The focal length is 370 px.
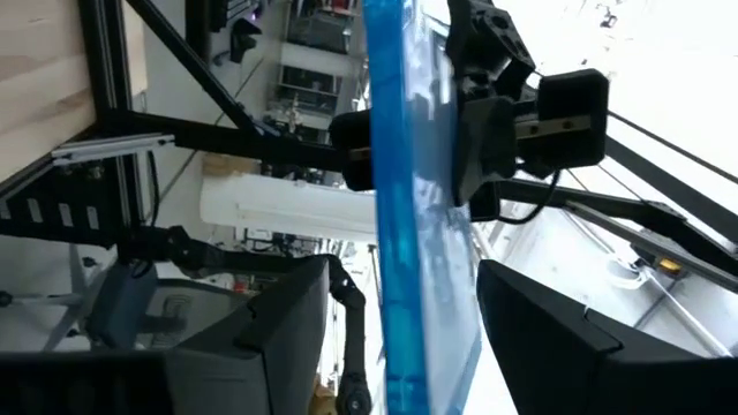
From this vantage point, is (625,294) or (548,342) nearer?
(548,342)

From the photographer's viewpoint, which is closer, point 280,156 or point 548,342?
point 548,342

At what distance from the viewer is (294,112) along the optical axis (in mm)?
5527

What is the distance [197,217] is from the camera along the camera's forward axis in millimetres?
4346

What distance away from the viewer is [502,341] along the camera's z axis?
9.1cm

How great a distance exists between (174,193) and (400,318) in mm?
3783

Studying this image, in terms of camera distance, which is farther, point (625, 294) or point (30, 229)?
point (625, 294)

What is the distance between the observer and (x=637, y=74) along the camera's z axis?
2.468m

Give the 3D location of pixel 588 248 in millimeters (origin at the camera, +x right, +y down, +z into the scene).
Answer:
(1738, 300, 2979)

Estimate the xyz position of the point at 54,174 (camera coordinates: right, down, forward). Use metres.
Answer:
(-0.492, -0.056, 0.572)

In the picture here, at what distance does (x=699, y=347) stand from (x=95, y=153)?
2.882 m

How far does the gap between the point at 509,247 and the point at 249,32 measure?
3551 millimetres

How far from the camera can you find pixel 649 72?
7.761ft

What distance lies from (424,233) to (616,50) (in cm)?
329.0

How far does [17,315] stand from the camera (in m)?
1.639

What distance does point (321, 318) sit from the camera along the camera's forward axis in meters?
0.095

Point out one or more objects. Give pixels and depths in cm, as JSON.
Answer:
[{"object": "case", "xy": [403, 173], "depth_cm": 12.3}]

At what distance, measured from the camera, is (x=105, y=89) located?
1.729 ft
